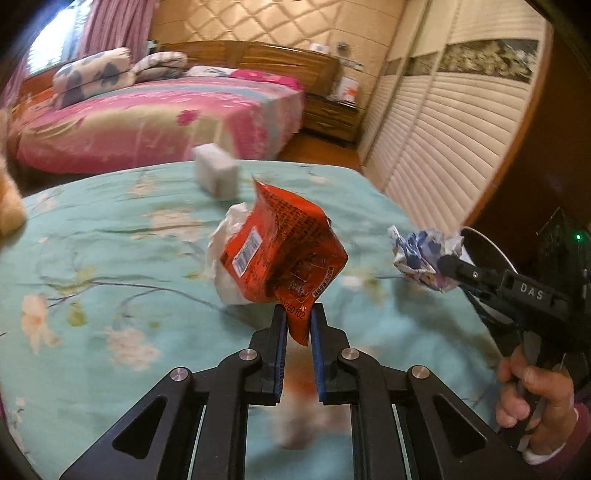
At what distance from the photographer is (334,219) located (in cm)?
30.8

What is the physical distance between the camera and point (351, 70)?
1617 mm

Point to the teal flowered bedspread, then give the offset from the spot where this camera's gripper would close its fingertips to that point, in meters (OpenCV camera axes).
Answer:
[111, 259], offset (-0.187, -0.030, 0.045)

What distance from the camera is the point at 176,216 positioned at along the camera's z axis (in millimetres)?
238

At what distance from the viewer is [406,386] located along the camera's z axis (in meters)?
0.062

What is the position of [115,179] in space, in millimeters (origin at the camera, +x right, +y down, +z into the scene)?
(-280, -115, 259)

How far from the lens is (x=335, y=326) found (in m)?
0.187

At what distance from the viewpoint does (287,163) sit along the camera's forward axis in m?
0.397

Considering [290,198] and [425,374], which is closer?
[425,374]

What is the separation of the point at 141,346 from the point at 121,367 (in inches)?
0.98

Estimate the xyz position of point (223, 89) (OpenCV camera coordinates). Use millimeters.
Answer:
(-337, -738, 807)

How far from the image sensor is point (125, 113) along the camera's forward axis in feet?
1.570

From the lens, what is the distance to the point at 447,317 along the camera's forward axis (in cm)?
21.9

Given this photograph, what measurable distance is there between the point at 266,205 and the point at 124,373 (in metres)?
0.156

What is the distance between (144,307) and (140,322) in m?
0.014

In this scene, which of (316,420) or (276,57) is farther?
(276,57)

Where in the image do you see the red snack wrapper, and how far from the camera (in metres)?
[284,255], 0.103 metres

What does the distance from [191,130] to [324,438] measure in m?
0.686

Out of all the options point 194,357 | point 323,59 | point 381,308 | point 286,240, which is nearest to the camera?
point 286,240
